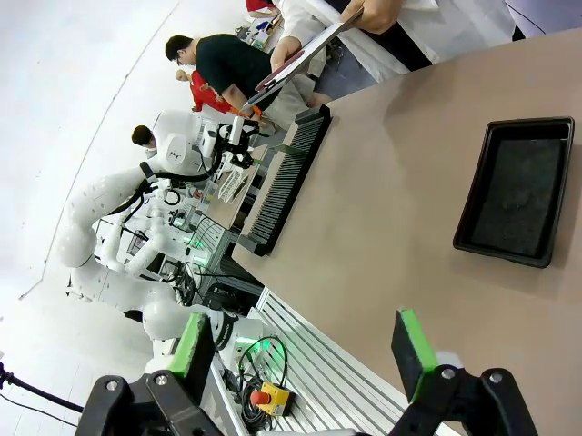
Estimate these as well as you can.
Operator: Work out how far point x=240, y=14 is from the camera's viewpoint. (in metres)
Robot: Approx. 4.898 m.
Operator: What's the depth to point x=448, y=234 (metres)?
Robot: Approx. 0.426 m.
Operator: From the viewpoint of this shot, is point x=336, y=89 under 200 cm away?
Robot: No.
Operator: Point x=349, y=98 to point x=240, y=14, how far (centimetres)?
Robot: Approx. 533.0 cm.
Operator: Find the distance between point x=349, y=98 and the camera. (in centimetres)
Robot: Approx. 89.1 cm.
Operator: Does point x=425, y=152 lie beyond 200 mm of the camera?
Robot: Yes.
